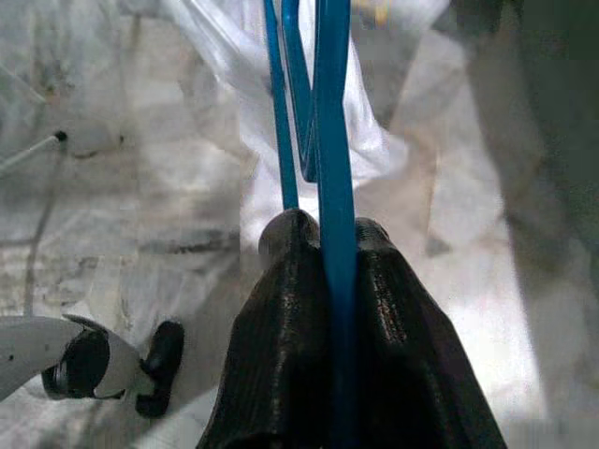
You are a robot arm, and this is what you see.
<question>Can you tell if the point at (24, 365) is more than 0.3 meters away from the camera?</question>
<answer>Yes.</answer>
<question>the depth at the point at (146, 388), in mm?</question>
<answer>695 millimeters.</answer>
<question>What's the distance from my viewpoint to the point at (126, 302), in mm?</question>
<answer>815 millimeters.</answer>
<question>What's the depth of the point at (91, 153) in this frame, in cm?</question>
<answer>95.9 centimeters.</answer>
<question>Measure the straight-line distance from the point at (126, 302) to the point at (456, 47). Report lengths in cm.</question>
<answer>93.2 centimeters.</answer>
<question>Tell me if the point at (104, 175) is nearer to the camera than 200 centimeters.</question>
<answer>Yes.</answer>
